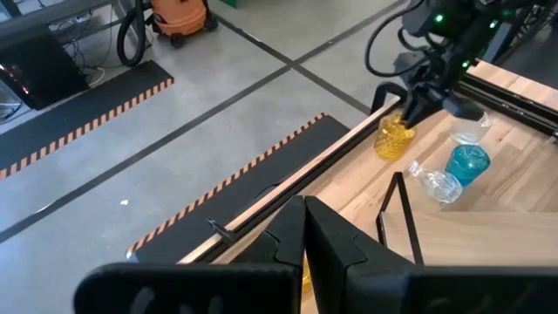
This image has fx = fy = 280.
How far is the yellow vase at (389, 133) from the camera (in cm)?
63.2
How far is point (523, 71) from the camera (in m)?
1.968
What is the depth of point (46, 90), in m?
2.270
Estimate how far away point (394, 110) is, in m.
0.778
